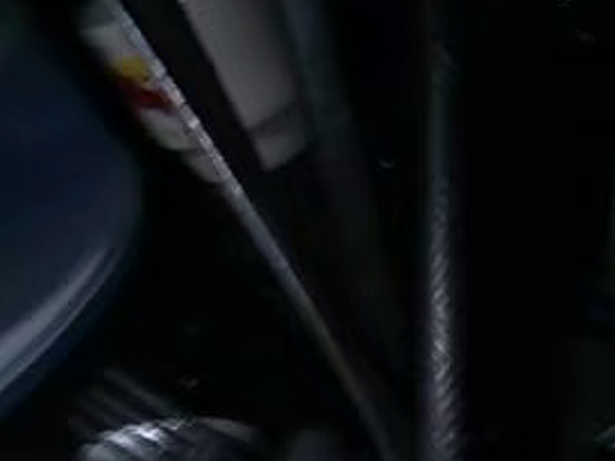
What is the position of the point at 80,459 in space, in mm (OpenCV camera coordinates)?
(-70, 71, 284)

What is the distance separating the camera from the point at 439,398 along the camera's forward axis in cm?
8.8

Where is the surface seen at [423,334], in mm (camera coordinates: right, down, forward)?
(12, 10, 92)

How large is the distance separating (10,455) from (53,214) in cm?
9.9

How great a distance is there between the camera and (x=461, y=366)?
0.089 m

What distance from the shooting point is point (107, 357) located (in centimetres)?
34.3

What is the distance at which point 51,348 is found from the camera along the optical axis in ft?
1.146

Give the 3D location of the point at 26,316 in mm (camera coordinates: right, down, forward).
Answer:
(-107, 33, 358)

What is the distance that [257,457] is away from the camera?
0.250m

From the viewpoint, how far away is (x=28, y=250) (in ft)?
1.218

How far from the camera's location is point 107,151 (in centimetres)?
39.0

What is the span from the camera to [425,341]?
91 mm

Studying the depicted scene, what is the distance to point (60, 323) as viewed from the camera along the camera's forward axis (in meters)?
0.353
